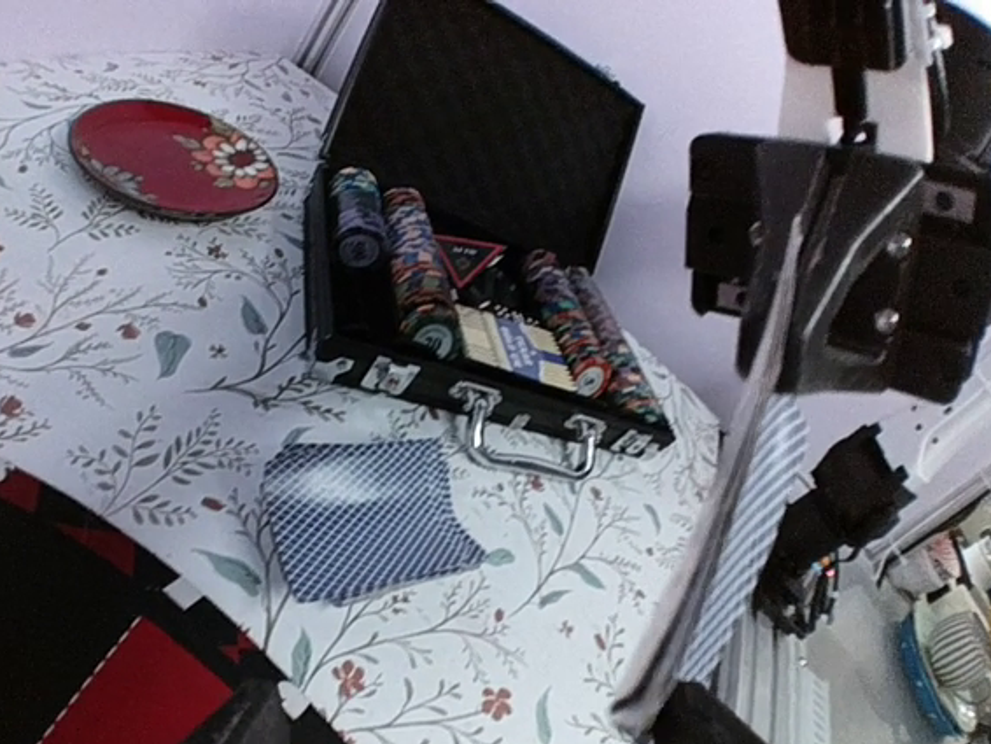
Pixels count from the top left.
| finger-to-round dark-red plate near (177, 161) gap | 16.3 in |
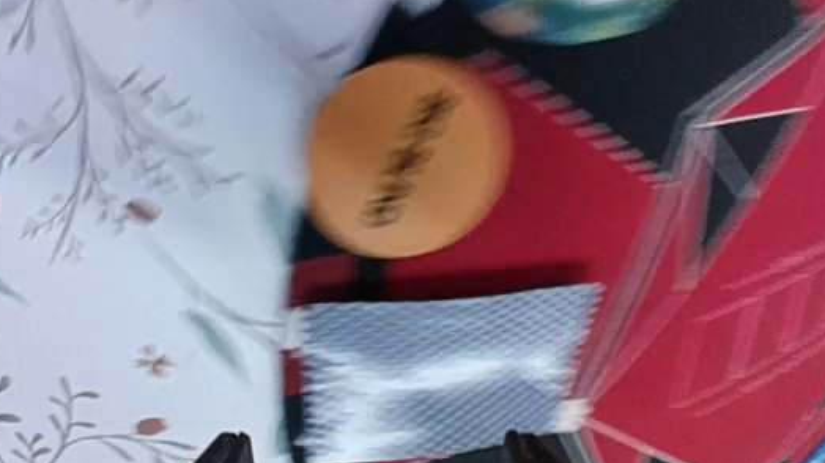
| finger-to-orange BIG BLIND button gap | 2.8 in |
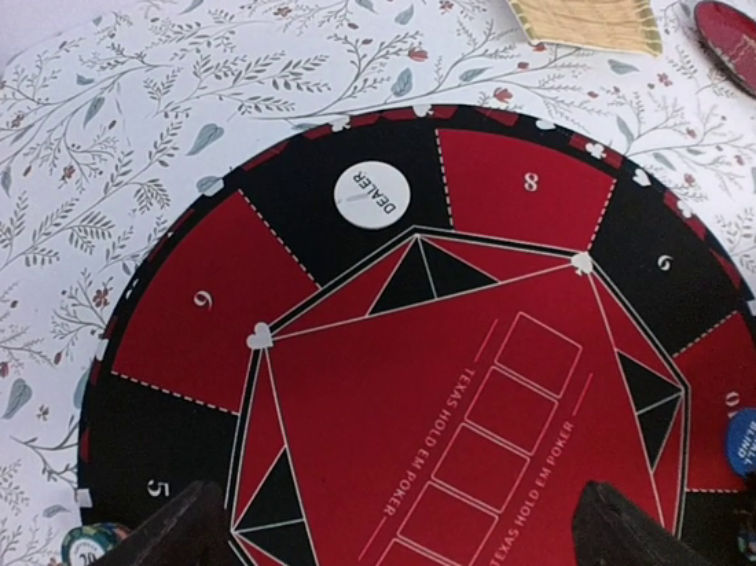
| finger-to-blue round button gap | 11.5 in |
